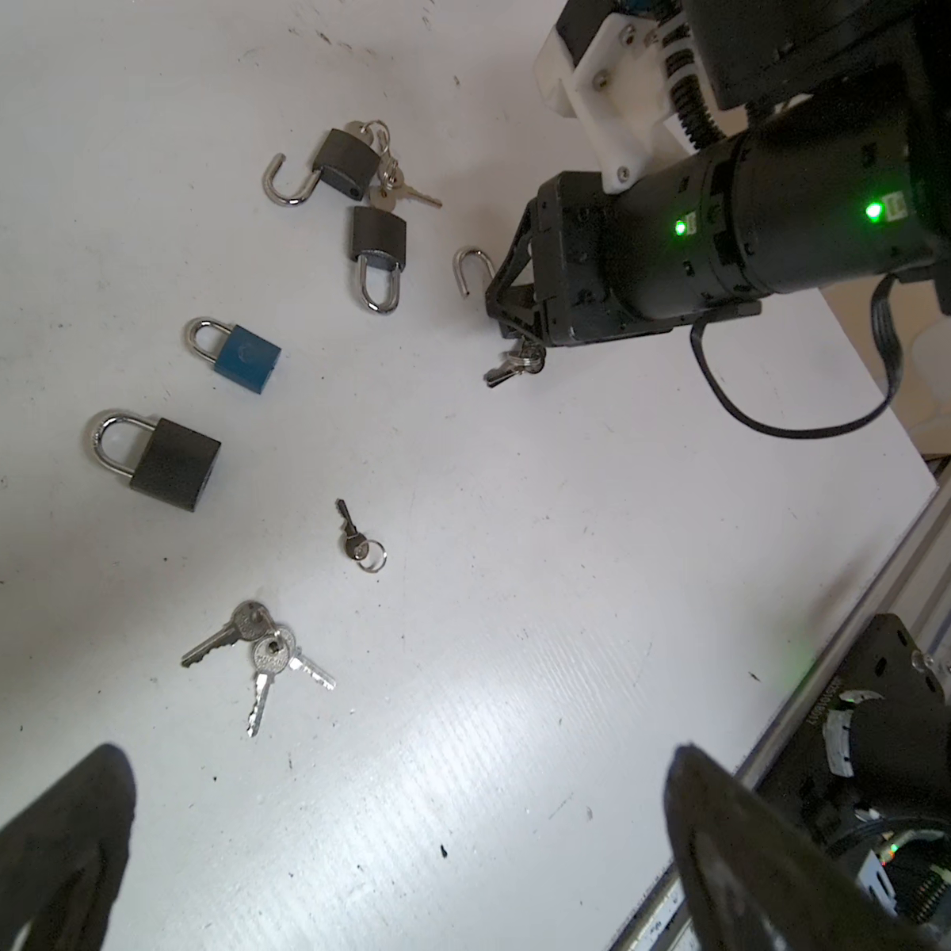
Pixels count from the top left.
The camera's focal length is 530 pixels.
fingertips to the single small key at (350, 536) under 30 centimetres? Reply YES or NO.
YES
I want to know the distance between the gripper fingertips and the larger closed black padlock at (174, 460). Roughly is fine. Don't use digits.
eighteen centimetres
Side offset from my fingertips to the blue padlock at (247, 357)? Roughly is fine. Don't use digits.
left: seven centimetres
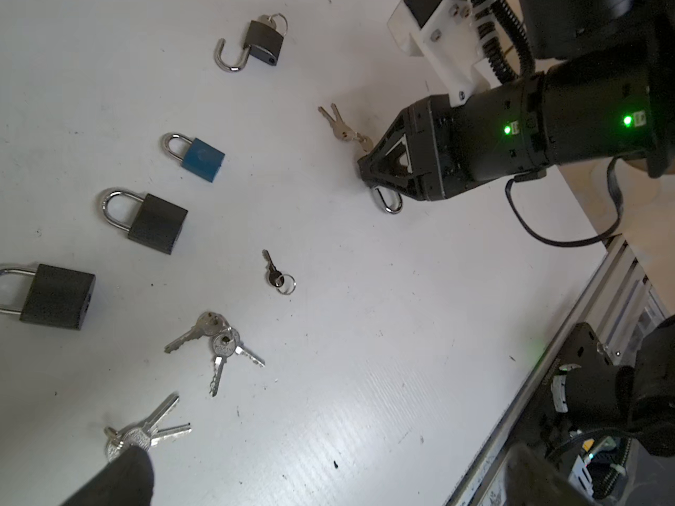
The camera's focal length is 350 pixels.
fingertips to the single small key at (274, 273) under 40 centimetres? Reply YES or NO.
YES
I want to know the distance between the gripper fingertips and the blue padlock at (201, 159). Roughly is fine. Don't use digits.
twenty-three centimetres
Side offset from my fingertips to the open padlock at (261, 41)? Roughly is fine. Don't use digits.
left: six centimetres
